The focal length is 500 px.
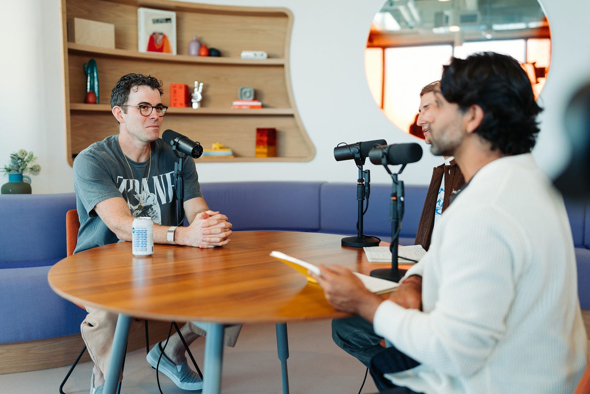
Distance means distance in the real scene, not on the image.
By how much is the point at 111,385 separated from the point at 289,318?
0.84 m

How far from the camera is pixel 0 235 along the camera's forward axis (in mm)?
2811

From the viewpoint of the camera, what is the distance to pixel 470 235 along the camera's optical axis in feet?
2.90

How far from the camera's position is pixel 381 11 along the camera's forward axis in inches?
161

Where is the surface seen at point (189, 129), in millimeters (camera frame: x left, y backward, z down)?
(913, -4373, -582)

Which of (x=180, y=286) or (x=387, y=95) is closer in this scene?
(x=180, y=286)

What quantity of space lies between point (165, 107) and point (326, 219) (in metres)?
1.84

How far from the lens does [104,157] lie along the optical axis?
2.12 m

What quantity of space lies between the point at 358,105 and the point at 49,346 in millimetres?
2865

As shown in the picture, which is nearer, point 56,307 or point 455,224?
point 455,224

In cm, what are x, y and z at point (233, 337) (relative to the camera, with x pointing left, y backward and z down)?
(26, -215, 60)

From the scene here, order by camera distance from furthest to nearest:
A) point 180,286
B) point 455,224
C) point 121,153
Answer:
1. point 121,153
2. point 180,286
3. point 455,224

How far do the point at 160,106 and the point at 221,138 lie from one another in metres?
2.13

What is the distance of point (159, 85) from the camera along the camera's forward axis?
2.43m

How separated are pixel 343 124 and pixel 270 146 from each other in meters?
0.66

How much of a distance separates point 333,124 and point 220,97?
104 cm

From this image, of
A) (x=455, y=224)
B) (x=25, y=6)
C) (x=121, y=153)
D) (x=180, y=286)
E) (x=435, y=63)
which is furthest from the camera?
(x=435, y=63)

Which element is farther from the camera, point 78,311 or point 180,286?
point 78,311

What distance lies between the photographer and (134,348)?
2750mm

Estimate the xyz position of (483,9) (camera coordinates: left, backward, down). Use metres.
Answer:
(-1.46, -3.88, -1.45)

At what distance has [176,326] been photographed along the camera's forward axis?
2.15 meters

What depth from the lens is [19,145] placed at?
3359 millimetres

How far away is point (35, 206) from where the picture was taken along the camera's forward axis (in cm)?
287
